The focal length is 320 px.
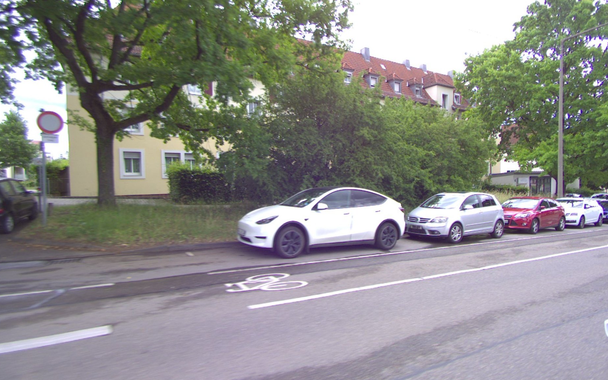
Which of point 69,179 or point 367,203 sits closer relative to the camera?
point 367,203

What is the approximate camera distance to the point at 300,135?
38.8 ft

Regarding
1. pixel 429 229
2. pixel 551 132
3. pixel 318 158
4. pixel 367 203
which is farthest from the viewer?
pixel 551 132

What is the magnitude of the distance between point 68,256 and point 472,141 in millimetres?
16271

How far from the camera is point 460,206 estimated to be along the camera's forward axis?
10421 millimetres

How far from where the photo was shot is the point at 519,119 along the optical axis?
2854cm

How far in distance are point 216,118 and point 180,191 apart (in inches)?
272

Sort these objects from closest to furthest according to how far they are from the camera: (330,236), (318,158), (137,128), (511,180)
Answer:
1. (330,236)
2. (318,158)
3. (137,128)
4. (511,180)

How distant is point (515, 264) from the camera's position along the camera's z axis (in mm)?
6973

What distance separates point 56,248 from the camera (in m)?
7.49

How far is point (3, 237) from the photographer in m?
8.34

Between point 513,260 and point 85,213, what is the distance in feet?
39.8

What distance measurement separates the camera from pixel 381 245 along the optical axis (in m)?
8.54

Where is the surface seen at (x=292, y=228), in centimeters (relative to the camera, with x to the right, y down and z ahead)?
(-26, 82, 727)

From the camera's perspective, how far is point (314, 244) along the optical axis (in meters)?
7.63

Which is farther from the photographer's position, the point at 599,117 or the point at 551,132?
the point at 551,132

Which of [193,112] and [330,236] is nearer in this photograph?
[330,236]

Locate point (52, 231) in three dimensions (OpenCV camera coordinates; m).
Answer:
(-6.21, 0.99, 8.05)

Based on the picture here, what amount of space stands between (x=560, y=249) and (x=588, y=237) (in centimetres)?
382

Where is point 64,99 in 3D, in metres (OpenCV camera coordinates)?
(-14.39, -5.24, 19.63)

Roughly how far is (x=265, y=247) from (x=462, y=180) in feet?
40.8

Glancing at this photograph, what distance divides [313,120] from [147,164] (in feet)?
47.9

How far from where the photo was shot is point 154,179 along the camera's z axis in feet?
73.1
